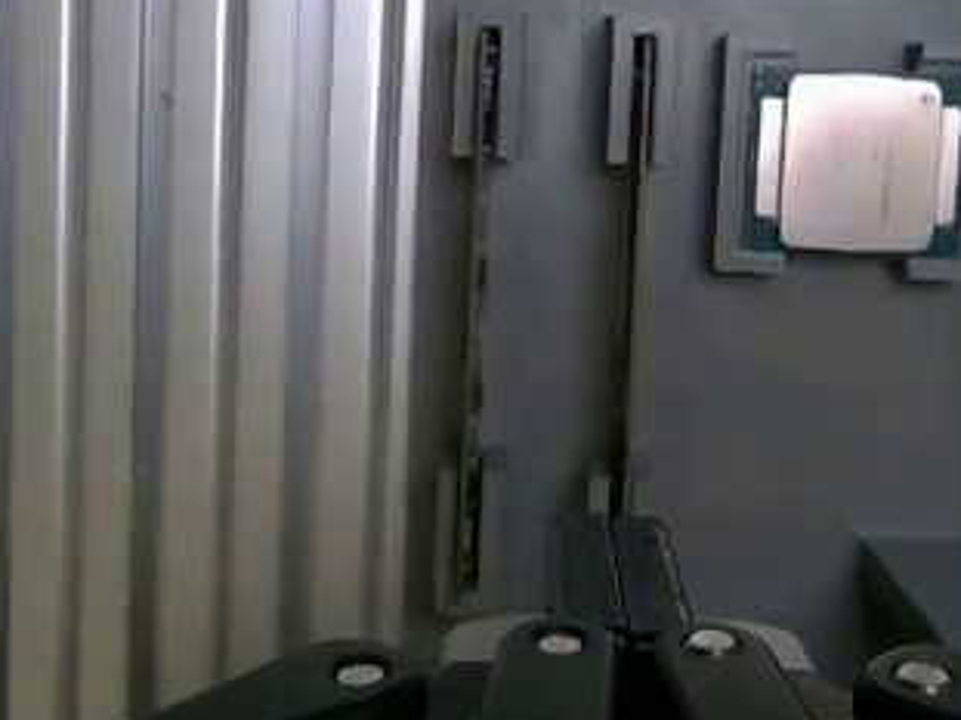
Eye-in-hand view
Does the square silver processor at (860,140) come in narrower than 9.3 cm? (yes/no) yes
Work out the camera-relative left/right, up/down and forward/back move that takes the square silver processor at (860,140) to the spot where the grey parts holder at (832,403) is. left: 0.2 cm; down: 6.6 cm; forward: 1.9 cm
